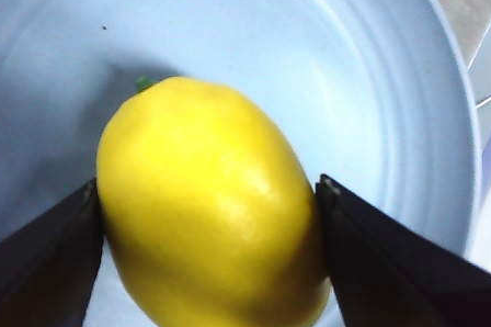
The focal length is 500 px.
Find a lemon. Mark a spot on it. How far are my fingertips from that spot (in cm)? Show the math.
Where the fingertips would meet: pixel (211, 192), depth ≈ 13.3 cm
Lemon: pixel (212, 220), depth ≈ 10.7 cm
Forward = object depth - fingertip depth = 10.7 - 13.3 = -2.6 cm
Right of the fingertips ≈ 0.0 cm
Down from the fingertips ≈ 0.1 cm
Distance = sqrt(forward^2 + right^2 + down^2) = sqrt((-2.6)^2 + 0.0^2 + 0.1^2) = 2.6 cm
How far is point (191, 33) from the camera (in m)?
0.20
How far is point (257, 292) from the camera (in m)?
0.11
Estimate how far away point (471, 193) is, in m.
0.19
